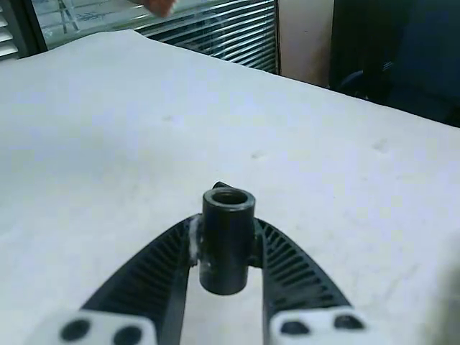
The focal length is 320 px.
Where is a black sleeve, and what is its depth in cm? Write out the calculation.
Location: (227, 238)
Edge pixels: (220, 295), (229, 186)
Size in the image = √((229 - 220)² + (295 - 186)²) = 109 px
Actual size ≈ 4.3 cm
Depth = focal length × actual size / size in the image = 320 × 4.3 / 109 = 12.6 cm
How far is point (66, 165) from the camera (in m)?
0.33
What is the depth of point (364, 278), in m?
0.24
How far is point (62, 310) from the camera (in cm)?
21.2
